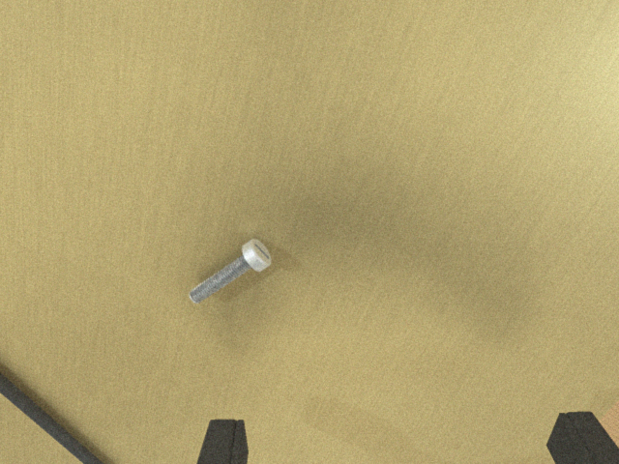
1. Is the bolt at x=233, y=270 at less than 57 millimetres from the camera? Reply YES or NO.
NO
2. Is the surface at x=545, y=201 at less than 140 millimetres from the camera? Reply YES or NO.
YES
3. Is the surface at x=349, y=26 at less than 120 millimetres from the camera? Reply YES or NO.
YES
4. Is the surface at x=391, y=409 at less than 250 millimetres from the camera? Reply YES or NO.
YES
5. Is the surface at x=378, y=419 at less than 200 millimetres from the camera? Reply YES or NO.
YES
